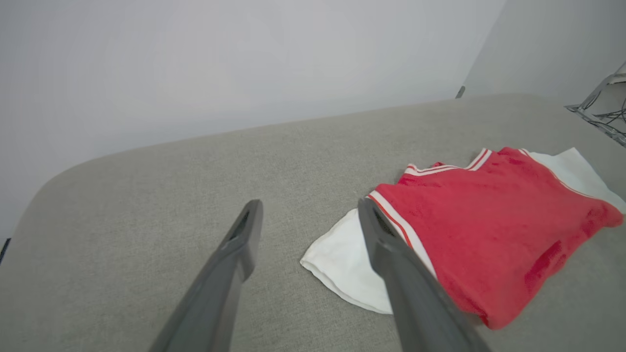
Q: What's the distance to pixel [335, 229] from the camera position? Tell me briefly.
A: 282 millimeters from the camera.
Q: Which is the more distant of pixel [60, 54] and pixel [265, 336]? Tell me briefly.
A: Looks like pixel [60, 54].
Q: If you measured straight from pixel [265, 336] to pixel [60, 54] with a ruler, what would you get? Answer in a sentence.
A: That's roughly 512 millimeters.
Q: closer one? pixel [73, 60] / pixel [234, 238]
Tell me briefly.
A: Pixel [234, 238], I think.
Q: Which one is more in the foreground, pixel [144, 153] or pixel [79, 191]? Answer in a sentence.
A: Pixel [79, 191] is closer to the camera.
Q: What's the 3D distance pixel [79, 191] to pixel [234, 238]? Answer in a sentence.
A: It comes to 392 millimeters.
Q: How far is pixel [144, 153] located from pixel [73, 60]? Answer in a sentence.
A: The distance is about 194 millimeters.
